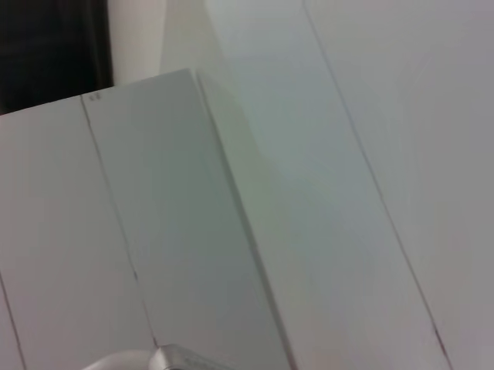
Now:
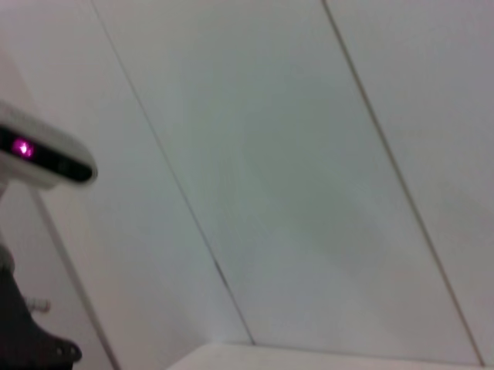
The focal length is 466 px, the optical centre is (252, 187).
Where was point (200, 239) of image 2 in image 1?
[420, 292]
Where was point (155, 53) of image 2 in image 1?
[385, 97]
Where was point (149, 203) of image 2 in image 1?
[362, 245]
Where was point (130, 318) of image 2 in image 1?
[332, 354]
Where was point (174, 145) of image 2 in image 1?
[397, 190]
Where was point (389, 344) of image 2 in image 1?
out of view
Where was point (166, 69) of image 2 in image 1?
[396, 114]
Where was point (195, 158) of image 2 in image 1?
[422, 207]
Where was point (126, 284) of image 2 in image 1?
[330, 320]
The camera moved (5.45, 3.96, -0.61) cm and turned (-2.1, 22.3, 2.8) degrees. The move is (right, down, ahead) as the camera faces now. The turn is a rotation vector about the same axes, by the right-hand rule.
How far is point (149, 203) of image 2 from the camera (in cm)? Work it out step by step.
Same point in image 1: (362, 245)
Lens distortion: small
With the camera's turn undone = (362, 245) rotated by (2.1, -22.3, -2.8) degrees = (180, 226)
Disparity in x = 180 - 149 = 31 px
Pixels from centre = 180 - 252 = -72 px
Depth = (focal length × move right - pixels from centre × move ahead) / disparity = (466 × 5.45 - (-72) × (-0.61)) / 31 = (2539.7 - 43.92) / 31 = 2495.78 / 31 = 80.5 cm
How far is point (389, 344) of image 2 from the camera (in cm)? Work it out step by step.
Same point in image 1: out of view, so can't triangulate
Depth by eye ≈ 53.3 cm
